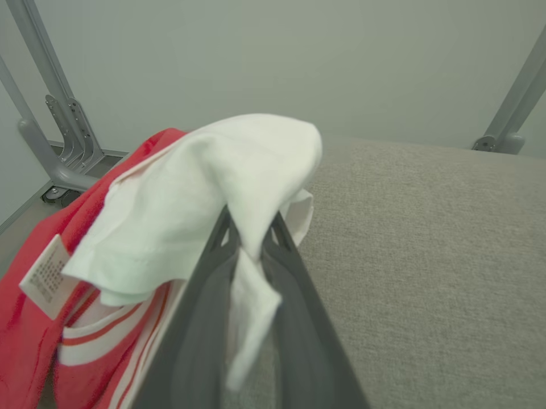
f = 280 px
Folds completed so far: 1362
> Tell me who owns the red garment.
Can't tell from the photo.
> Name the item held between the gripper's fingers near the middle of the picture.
It is a piece of white cloth.
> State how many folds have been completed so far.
1362 folds have been completed so far.
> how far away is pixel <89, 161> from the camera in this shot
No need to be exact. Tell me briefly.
Approximately 0.76 meters.
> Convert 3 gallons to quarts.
3 gallons is equal to 12 quarts.
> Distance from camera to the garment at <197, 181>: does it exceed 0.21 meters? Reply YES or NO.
NO
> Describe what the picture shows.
A gripper pinches a white cloth above a grey surface, with red fabric with white stripes lying on the left and pale panels and metal brackets behind.
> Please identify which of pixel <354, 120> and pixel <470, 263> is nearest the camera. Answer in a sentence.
Pretty sure it's pixel <470, 263>.
